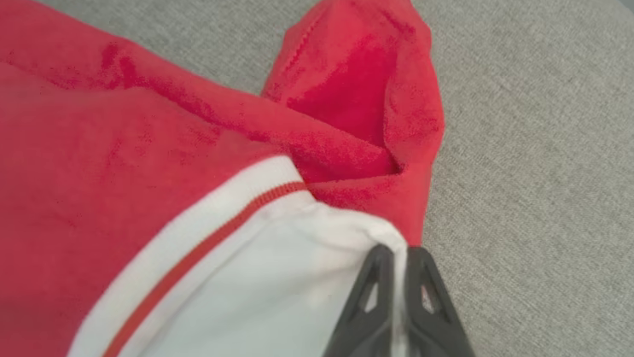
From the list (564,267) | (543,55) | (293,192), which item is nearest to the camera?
(293,192)

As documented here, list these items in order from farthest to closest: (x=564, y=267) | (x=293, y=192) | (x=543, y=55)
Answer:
(x=543, y=55) > (x=564, y=267) > (x=293, y=192)

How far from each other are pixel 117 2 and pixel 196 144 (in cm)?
7.1

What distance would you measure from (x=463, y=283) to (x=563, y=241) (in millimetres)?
49

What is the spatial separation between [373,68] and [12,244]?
0.448 feet

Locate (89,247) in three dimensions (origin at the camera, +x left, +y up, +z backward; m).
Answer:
(0.074, -0.023, -0.148)

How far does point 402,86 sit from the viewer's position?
15.1 centimetres

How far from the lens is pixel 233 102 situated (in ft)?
0.511

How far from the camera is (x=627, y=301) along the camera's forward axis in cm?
16.1

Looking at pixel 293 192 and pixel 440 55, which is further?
pixel 440 55

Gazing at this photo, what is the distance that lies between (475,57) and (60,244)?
174mm

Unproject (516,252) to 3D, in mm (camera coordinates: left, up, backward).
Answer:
(-82, -30, -163)

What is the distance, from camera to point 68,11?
0.177 metres

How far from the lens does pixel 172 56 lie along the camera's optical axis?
174 millimetres

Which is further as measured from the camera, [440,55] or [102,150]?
[440,55]

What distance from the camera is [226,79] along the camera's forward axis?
172 mm

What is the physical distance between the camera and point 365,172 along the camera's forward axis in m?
0.151

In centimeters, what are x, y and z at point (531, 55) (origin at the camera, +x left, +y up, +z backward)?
(-9.7, 5.6, -18.3)

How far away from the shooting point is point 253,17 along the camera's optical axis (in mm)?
178

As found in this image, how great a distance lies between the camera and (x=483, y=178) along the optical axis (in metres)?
0.168

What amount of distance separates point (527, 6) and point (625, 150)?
0.265ft

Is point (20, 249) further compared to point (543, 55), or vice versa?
point (543, 55)

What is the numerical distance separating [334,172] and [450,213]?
0.171ft
